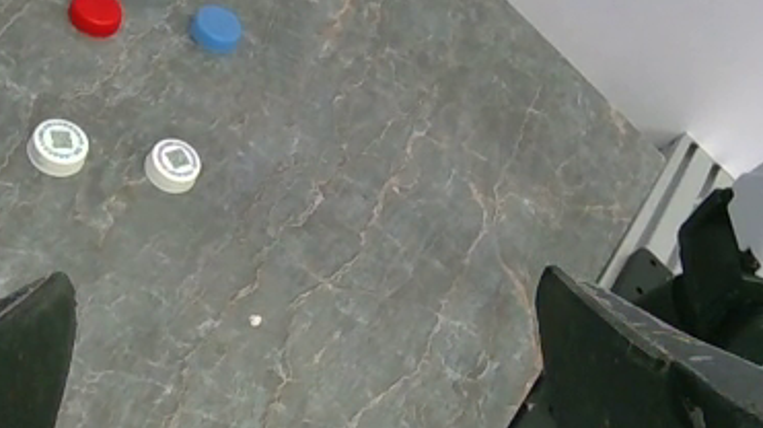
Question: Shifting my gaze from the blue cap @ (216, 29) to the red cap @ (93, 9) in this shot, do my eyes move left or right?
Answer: Left.

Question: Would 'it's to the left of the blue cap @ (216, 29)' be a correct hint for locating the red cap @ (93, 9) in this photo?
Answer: Yes.

